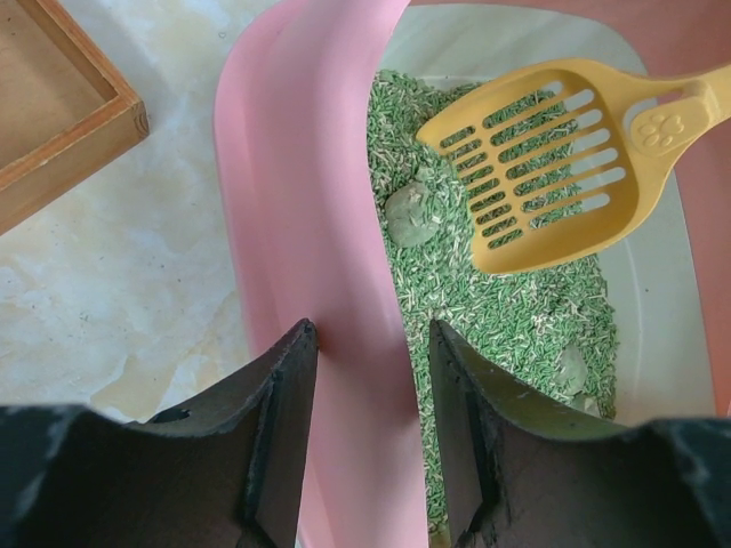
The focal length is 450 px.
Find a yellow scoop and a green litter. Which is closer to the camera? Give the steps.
Yellow scoop: pixel (556, 214), depth ≈ 24.4 cm
Green litter: pixel (521, 319), depth ≈ 29.5 cm
Compare the depths: 24.4 < 29.5
Closer: yellow scoop
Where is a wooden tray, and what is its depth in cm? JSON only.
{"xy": [74, 105], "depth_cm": 22.0}
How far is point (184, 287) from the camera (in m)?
0.24
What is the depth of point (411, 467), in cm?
14.0
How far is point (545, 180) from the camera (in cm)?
24.5
